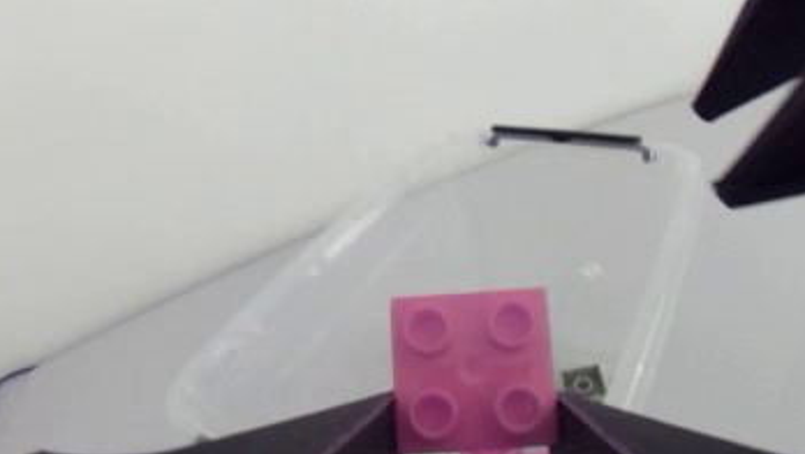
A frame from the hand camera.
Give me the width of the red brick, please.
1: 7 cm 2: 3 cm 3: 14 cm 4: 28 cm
2
